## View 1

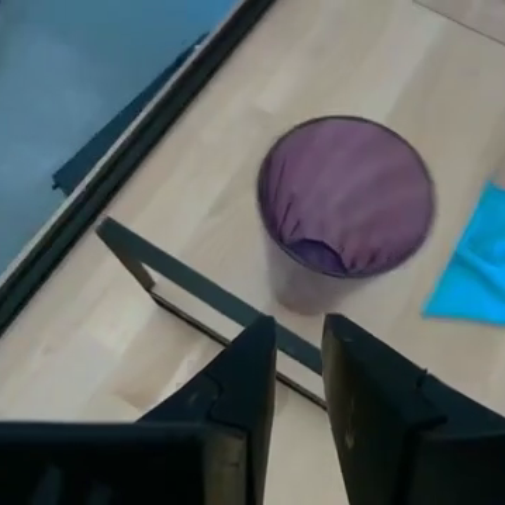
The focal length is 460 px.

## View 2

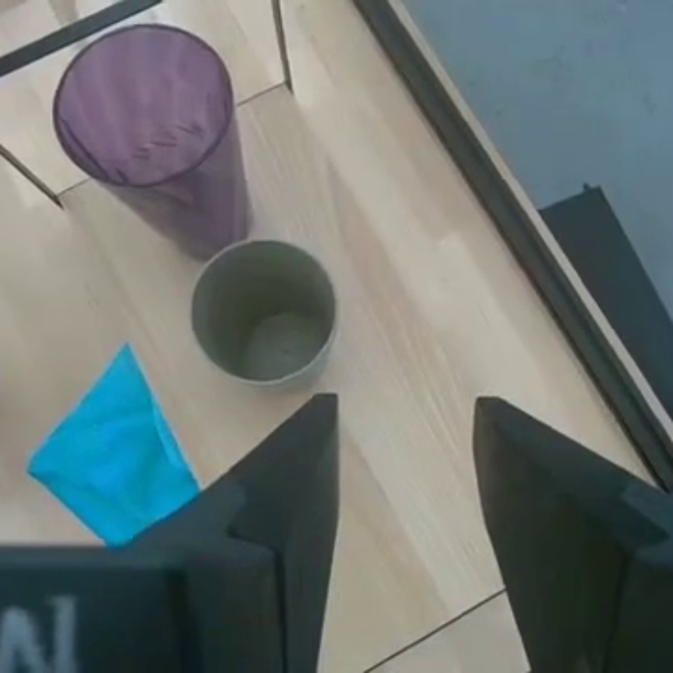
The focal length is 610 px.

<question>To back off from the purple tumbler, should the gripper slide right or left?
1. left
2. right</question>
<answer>2</answer>
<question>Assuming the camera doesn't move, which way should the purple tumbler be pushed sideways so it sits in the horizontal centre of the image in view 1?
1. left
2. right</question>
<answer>1</answer>
